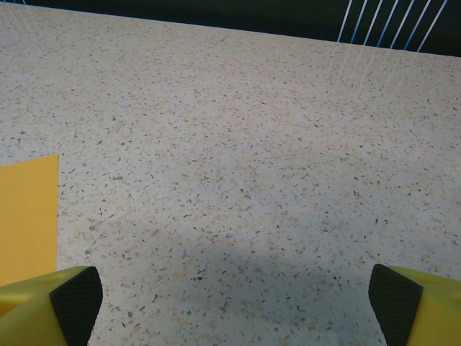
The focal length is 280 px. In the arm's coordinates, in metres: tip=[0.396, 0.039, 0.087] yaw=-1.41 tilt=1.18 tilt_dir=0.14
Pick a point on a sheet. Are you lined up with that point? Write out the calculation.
Sheet: pixel (27, 219)
Spot straight below the gripper: (228, 335)
Error right in the picture ≈ -0.140 m
Error up in the picture ≈ 0.069 m
Picture right, in the arm's axes = (cos(yaw), sin(yaw)) = (cos(-1.41), sin(-1.41)) = (0.160, -0.987)
Picture up, in the arm's axes = (-sin(yaw), cos(yaw)) = (0.987, 0.160)
Move = error right · picture right + error up · picture up = -0.140 · (0.160, -0.987) + 0.069 · (0.987, 0.160) = (0.046, 0.149) m
New position = tip + move = (0.396, 0.039) + (0.046, 0.149) = (0.442, 0.188) m
Distance to move = √(0.046² + 0.149²) = 0.156 m
Lined up (within 0.02 m)? 0.156 ≥ 0.02, so no
